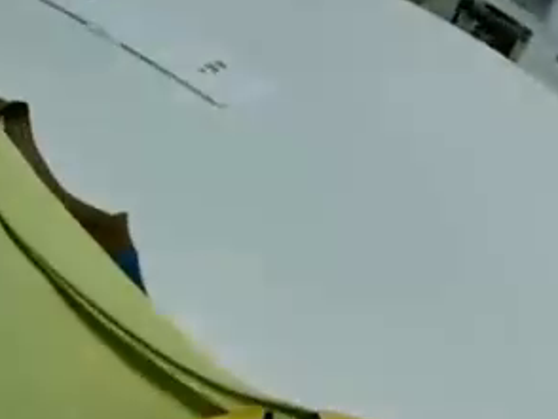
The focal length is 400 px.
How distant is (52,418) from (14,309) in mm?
45

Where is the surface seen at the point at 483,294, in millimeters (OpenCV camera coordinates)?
(114, 47, 201)

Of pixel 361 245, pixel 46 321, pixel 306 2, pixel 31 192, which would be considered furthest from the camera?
pixel 306 2

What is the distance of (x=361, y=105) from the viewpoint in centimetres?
30.9

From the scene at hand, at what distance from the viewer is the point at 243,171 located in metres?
0.22

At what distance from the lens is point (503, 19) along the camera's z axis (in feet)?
10.87

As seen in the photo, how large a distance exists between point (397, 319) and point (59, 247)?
0.15 metres

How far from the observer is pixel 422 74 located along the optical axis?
40.6 centimetres

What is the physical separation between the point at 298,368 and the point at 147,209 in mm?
100

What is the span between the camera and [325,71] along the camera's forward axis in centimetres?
33.8

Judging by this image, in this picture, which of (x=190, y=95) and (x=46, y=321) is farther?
(x=190, y=95)

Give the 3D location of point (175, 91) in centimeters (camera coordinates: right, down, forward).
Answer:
(-7.0, -8.0, 25.8)

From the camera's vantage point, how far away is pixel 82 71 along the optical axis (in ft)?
0.83

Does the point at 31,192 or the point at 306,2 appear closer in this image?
the point at 31,192

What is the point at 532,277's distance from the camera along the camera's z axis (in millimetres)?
224

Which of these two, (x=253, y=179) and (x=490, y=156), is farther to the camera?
(x=490, y=156)

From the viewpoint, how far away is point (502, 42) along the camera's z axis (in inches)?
136.33

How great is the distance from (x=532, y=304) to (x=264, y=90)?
23.4cm

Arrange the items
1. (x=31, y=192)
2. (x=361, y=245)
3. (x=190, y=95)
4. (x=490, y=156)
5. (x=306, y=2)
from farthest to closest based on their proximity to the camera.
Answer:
(x=306, y=2)
(x=490, y=156)
(x=190, y=95)
(x=361, y=245)
(x=31, y=192)

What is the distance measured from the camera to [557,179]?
1.113 ft

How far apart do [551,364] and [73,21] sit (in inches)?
17.84

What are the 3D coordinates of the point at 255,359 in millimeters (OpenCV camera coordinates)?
(-9, 58, 147)

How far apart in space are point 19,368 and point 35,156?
0.382ft
